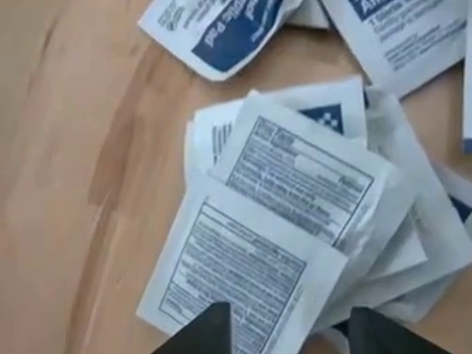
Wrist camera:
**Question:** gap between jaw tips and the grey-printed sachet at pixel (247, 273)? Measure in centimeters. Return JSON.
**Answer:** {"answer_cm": 2.3}

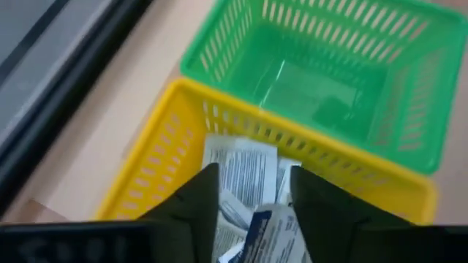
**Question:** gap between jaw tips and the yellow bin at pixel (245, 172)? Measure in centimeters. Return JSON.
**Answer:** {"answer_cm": 4.4}

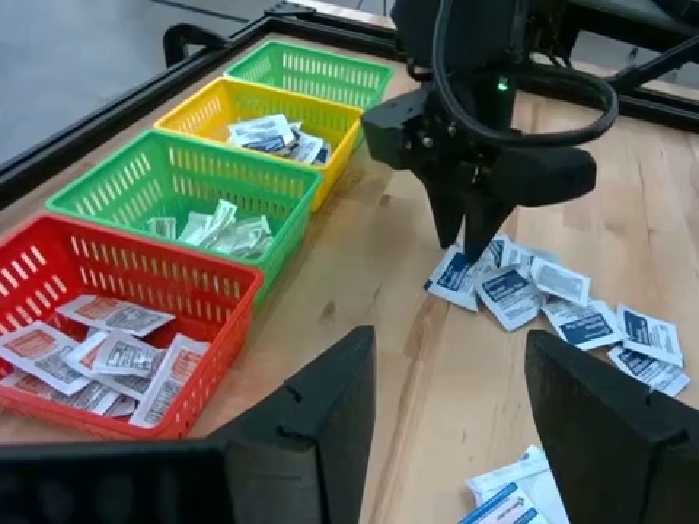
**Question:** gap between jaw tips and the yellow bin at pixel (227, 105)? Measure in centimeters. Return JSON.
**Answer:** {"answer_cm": 44.6}

